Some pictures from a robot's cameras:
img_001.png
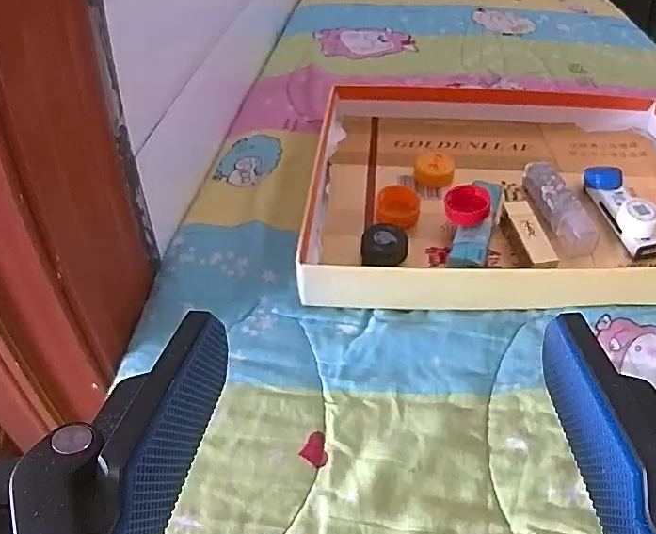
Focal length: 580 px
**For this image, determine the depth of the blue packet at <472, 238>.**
35.9 centimeters

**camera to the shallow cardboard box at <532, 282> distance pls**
31.2 centimeters

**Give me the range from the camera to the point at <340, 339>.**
32.3 centimeters

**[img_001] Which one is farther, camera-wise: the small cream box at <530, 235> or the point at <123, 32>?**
the small cream box at <530, 235>

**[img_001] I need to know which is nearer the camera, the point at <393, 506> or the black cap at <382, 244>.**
the point at <393, 506>

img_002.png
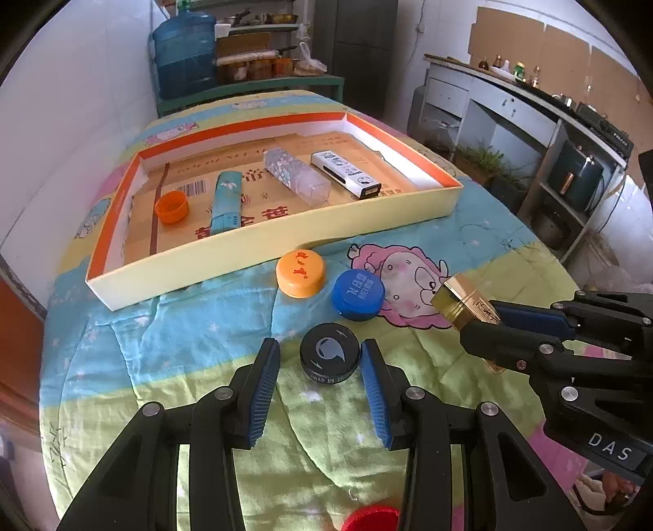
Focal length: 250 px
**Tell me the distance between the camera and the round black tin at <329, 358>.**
11.6 centimeters

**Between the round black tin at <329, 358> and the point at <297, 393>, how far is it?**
2.4 centimeters

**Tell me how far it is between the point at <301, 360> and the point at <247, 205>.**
14.0 centimeters

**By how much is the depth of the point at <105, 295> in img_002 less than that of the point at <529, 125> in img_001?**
36.5 centimeters

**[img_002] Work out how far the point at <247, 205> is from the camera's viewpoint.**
19.9 centimeters

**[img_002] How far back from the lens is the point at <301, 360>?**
11.8 centimeters

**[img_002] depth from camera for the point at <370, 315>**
13.7 centimeters

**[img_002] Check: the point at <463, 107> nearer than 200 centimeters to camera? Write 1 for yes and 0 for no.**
1

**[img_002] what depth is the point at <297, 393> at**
11.4 centimeters

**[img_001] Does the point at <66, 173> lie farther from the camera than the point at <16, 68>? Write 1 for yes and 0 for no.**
1

